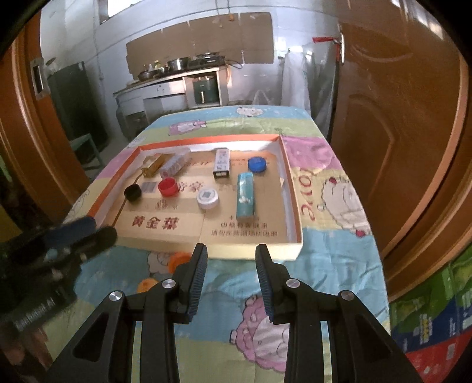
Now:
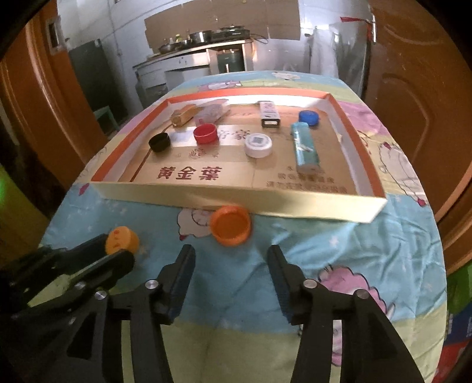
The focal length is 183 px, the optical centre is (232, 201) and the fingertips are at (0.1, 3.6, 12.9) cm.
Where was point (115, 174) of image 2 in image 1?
[99, 219]
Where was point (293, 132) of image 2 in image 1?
[239, 183]
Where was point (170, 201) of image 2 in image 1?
[142, 246]
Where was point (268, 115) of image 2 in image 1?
[220, 167]
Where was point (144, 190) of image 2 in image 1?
[122, 237]
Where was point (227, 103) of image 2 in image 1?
[189, 152]
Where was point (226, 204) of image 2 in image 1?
[179, 250]
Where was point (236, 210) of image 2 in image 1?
[186, 255]
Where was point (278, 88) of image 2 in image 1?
[233, 135]
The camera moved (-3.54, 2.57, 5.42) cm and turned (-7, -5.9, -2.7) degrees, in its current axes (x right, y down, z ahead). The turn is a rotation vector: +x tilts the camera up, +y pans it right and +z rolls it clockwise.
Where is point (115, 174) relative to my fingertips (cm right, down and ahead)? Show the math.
Same point in image 1: (99, 219)
Lens distortion: too large to triangulate
Estimated depth ≈ 20.5 cm
Right of the camera ≈ -15.7 cm
Down from the camera ≈ -3.7 cm
From the fingertips = (right, down, depth) - fingertips = (-15.7, -3.7, 20.5) - (0.1, 3.6, 12.9) = (-15.8, -7.3, 7.6) cm
Between the fingers? no
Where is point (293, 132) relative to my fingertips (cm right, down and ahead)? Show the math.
Same point in image 1: (239, 183)
Lens distortion: too large to triangulate
Estimated depth ≈ 19.5 cm
Right of the camera ≈ 7.2 cm
Down from the camera ≈ -8.2 cm
From the fingertips = (right, down, depth) - fingertips = (7.2, -8.2, 19.5) - (0.1, 3.6, 12.9) = (7.1, -11.8, 6.6) cm
Between the fingers? no
